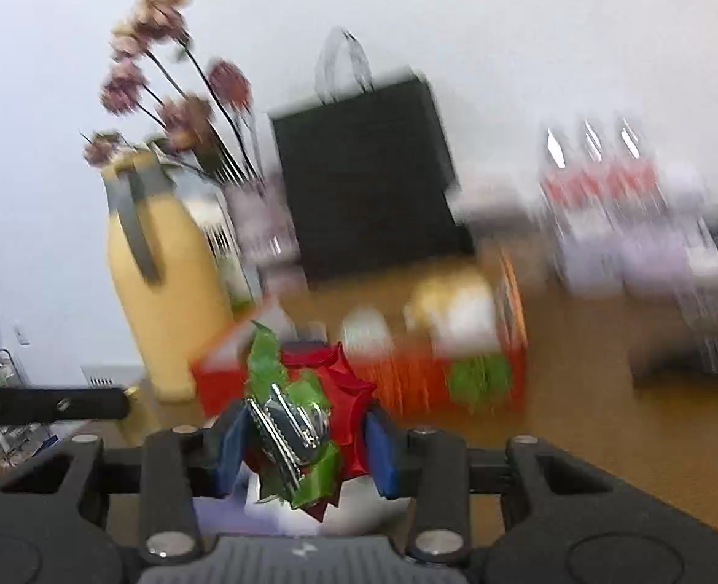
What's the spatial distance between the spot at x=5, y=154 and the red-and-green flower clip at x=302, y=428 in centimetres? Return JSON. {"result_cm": 149.2}
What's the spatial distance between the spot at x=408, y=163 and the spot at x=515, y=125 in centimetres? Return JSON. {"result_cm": 18.8}
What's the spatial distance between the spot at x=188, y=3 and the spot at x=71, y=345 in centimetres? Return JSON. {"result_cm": 107.6}
